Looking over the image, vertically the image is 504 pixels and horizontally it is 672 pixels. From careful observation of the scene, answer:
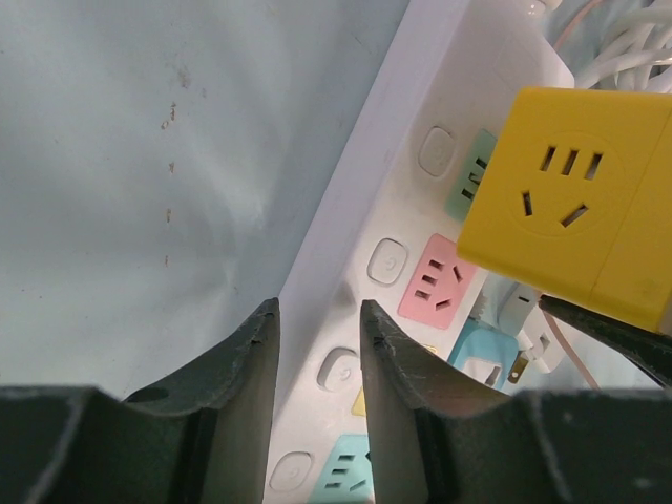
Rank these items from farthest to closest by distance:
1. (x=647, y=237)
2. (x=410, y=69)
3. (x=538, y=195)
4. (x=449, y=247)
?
(x=449, y=247) → (x=410, y=69) → (x=538, y=195) → (x=647, y=237)

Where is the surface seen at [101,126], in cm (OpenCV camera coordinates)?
(-6.5, -3.5, 12.3)

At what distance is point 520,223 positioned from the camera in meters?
0.13

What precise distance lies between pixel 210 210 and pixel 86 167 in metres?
0.04

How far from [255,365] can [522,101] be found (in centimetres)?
11.2

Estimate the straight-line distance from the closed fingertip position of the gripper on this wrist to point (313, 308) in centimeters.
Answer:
0.2

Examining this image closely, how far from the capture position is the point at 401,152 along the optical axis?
147mm

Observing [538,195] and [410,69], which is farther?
[410,69]

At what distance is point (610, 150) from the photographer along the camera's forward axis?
0.395ft

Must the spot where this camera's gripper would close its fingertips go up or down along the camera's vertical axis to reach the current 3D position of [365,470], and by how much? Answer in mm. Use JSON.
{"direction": "down", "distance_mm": 71}

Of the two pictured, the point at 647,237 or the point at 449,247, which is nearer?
the point at 647,237

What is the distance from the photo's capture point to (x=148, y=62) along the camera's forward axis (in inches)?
4.92

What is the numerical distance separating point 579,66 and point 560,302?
0.15 m

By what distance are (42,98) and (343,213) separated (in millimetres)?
92

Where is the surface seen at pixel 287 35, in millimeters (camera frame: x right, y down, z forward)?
(-16, -70, 145)

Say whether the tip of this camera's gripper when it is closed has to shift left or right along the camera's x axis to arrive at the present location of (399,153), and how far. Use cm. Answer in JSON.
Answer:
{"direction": "right", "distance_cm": 2.6}

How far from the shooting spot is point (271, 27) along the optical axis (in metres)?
0.14

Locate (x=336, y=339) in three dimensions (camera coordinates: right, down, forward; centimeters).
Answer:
(0.0, 3.0, 15.5)

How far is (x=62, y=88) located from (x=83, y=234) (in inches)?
1.57

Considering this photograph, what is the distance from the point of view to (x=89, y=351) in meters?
0.14

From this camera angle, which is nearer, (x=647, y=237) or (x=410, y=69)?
(x=647, y=237)

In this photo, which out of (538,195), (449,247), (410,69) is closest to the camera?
(538,195)

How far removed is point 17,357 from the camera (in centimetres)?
12.7

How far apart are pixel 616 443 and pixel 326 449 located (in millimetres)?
151

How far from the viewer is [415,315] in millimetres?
174

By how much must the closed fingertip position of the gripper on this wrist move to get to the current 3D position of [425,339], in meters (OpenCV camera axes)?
(0.041, 0.016, 0.033)

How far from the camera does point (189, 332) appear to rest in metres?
0.16
